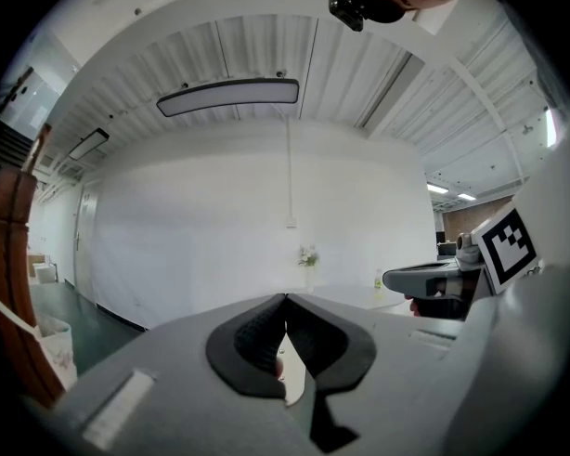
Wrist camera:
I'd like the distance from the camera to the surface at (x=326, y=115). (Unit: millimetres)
About 1354 mm.
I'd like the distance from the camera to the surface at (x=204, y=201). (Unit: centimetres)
122.9 cm from the camera.
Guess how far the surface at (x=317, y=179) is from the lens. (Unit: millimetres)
Close to 1288 mm.
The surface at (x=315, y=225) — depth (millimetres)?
About 1227 mm.
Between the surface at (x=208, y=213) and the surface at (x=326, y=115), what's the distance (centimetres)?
Roughly 169.0 cm.
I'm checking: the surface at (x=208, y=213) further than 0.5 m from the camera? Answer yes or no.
Yes
